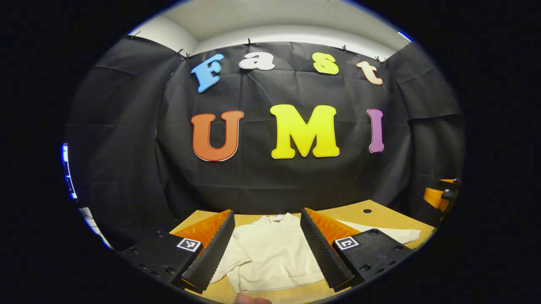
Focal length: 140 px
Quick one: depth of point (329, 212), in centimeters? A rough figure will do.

62 cm

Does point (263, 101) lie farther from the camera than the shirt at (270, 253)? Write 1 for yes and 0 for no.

1

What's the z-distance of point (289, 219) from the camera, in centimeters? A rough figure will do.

58 cm

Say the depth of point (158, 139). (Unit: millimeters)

619 mm

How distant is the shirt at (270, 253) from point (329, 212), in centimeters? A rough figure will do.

44 cm

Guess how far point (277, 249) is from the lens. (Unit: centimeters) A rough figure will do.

34 cm

